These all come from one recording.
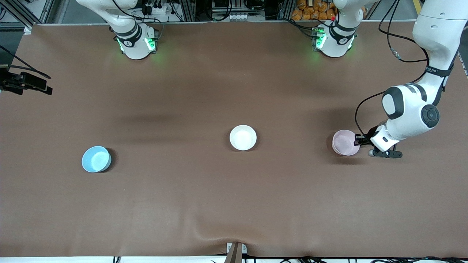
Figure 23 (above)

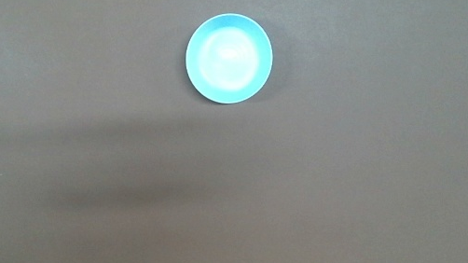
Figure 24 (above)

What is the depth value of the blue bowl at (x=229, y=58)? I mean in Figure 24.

That's 21.1 inches.

